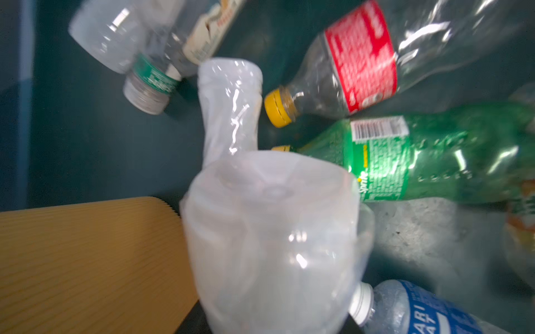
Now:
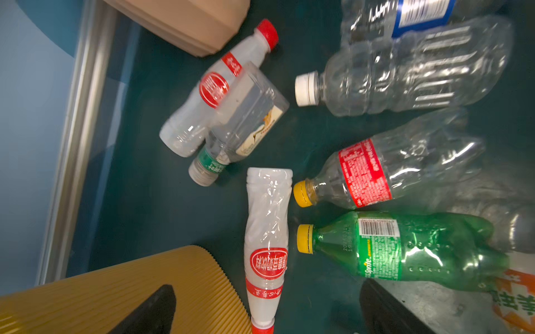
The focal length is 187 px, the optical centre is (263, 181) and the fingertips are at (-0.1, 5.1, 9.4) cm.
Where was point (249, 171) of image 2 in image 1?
[200, 68]
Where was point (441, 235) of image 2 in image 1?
[465, 128]
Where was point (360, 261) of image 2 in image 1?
[352, 177]
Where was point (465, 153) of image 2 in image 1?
out of view
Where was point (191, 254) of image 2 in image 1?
[141, 204]
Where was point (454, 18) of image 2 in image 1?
out of view
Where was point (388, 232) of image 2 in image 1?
[391, 132]
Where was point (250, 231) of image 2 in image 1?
[208, 153]
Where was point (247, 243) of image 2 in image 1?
[204, 168]
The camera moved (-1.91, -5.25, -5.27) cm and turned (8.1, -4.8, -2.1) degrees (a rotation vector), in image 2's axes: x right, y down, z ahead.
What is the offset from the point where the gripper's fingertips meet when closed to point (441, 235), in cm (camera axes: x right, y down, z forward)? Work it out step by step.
Same point in image 1: (465, 128)
Lens distortion: small, but non-square pixels can throw off triangulation
Estimated depth ≈ 15.8 cm
Right of the camera ≈ 15.1 cm
Down from the camera ≈ 4.2 cm
Offset = (right, down, depth) - fingertips = (15.1, 4.2, 15.8) - (-0.1, 5.1, 9.4) = (15.2, -0.9, 6.4) cm
Would the fingertips close on that exact spot? no
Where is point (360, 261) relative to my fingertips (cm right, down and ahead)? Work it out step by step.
Same point in image 1: (352, 177)
Lens distortion: small, but non-square pixels can throw off triangulation
Estimated depth ≈ 17.4 cm
Right of the camera ≈ 9.0 cm
Down from the camera ≈ 6.9 cm
Offset = (right, down, depth) - fingertips = (9.0, 6.9, 17.4) - (-0.1, 5.1, 9.4) = (9.1, 1.8, 8.0) cm
Would the fingertips close on that exact spot? no
